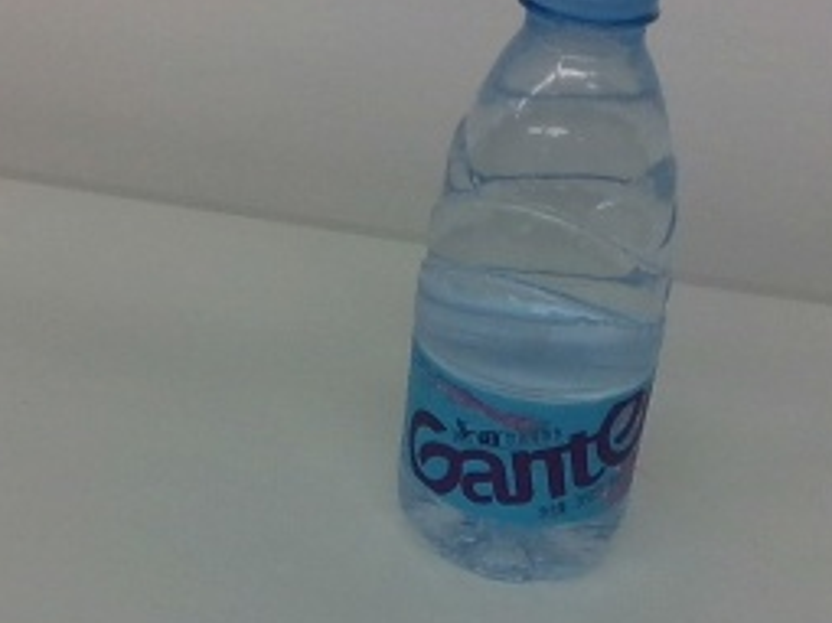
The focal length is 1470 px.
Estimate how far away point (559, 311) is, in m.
0.34
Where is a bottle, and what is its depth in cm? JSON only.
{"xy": [543, 288], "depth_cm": 34.3}
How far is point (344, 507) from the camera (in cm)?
42.2
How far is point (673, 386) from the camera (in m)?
0.50
